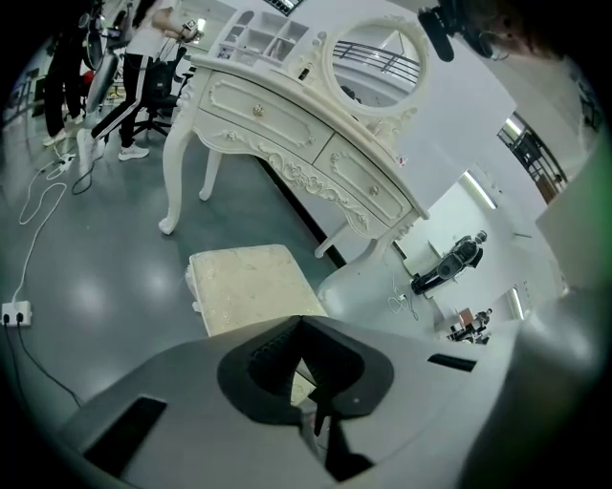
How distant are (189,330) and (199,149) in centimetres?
164.7

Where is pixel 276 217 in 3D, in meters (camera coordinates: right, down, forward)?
(-0.228, -0.230, 1.202)

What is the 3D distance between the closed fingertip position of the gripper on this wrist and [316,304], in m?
0.252

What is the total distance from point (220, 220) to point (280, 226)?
1.521 ft

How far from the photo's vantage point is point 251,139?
0.346 meters

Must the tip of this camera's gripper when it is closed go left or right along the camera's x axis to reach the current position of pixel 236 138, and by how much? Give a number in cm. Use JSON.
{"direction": "left", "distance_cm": 19.7}

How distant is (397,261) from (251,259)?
10.278 feet

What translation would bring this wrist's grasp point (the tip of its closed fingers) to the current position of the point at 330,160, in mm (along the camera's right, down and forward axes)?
(72, -305, 286)

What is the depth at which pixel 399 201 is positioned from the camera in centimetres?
43.8

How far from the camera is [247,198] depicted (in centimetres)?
113.8

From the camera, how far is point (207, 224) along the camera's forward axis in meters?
0.775

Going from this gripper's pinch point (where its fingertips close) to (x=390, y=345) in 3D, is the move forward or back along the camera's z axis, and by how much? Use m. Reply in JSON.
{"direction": "back", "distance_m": 0.056}

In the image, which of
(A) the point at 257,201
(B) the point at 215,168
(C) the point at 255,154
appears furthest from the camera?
(A) the point at 257,201

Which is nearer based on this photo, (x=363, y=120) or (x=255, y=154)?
(x=255, y=154)

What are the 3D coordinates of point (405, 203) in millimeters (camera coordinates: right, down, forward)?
(367, -146, 447)

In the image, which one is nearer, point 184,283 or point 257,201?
point 184,283

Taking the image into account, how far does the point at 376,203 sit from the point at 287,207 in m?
1.045

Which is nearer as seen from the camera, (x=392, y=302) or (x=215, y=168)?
(x=215, y=168)

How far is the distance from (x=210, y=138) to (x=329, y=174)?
0.376 metres

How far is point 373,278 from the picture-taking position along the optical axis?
1.671 m

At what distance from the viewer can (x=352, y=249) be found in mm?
1302

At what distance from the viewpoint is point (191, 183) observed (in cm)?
86.6

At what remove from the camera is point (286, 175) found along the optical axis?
0.425 m

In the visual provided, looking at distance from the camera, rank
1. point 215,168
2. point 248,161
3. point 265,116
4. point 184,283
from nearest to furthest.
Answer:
point 265,116, point 184,283, point 215,168, point 248,161

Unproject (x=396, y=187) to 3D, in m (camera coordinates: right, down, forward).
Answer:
(0.305, -0.187, 0.411)

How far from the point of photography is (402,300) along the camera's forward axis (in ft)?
5.827

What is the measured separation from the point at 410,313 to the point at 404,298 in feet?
0.807
